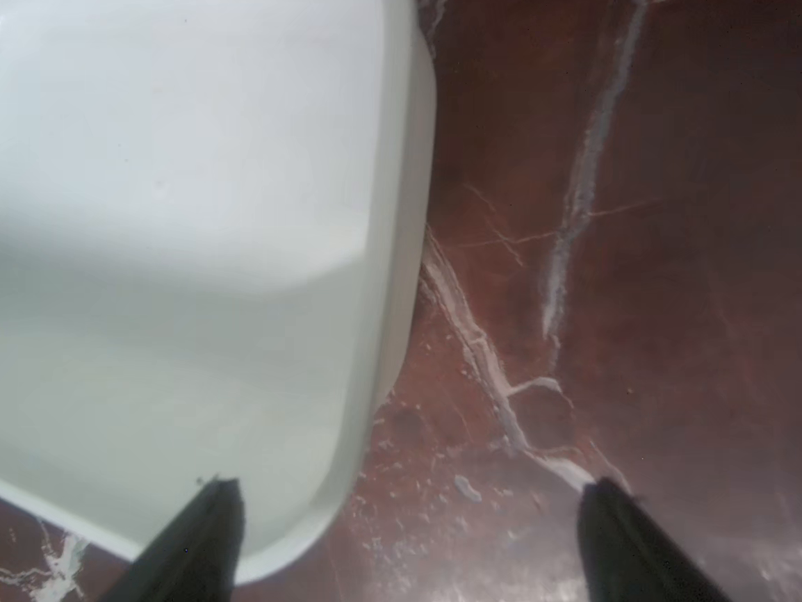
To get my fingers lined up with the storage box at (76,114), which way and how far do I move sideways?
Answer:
148 millimeters to the left
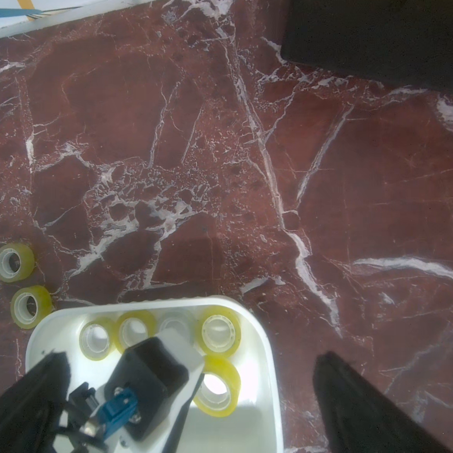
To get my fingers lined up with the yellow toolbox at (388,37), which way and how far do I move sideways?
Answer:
164 millimeters to the right
